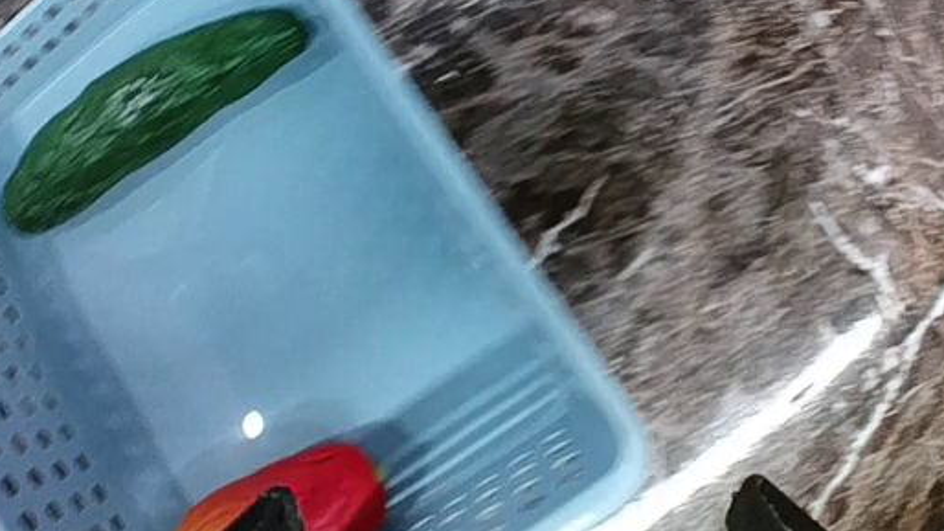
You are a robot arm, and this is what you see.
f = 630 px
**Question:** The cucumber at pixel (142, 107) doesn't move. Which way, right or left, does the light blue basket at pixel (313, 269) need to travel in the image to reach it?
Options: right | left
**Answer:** left

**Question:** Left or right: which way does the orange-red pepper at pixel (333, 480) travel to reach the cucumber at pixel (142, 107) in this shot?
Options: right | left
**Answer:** left

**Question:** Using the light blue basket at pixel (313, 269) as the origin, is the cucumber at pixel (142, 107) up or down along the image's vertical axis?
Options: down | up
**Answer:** up

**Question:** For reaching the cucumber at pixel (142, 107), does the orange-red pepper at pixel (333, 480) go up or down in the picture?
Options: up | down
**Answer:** up

